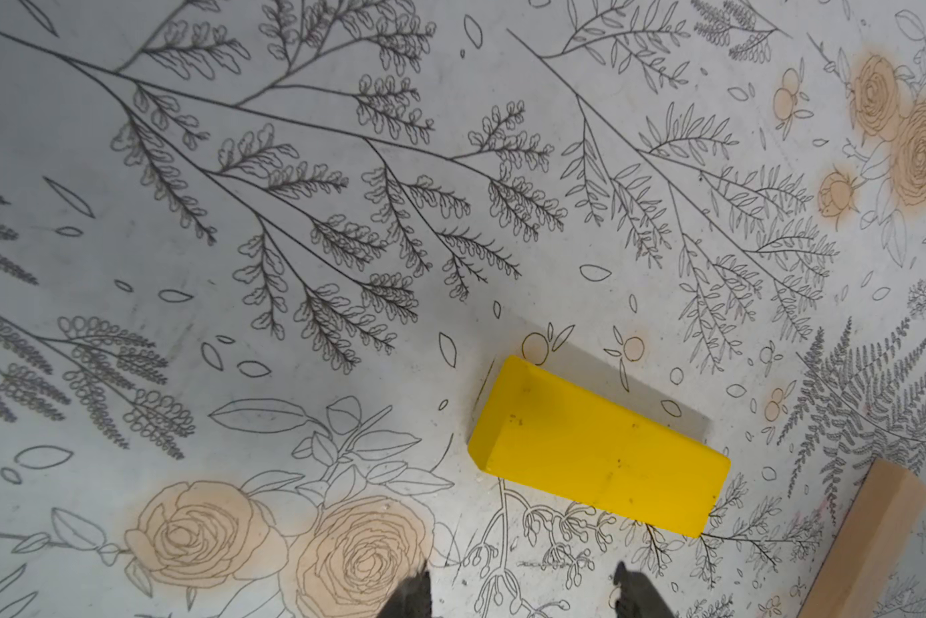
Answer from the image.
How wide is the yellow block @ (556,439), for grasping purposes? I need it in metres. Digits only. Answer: 0.029
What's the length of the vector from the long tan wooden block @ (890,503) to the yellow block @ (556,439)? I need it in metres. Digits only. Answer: 0.187
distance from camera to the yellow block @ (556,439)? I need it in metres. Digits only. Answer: 0.126
